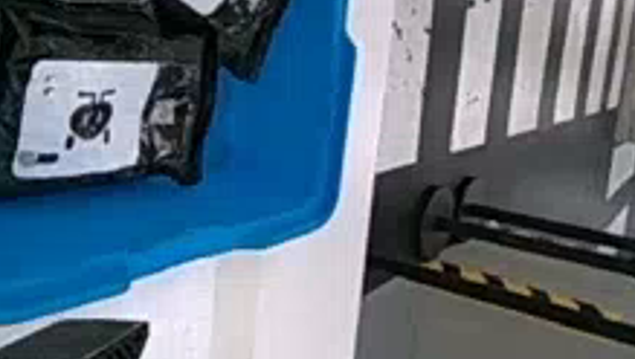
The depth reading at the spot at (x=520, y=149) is 11.7 feet.
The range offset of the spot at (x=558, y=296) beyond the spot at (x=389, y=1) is 6.0 feet.
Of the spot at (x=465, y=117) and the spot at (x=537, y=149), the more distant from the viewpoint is the spot at (x=537, y=149).
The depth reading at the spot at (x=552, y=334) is 7.8 feet.
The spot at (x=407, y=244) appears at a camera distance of 8.2 feet.
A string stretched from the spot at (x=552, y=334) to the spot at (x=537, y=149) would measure 5.6 feet.
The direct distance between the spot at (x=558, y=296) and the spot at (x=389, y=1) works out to 7.0 feet.
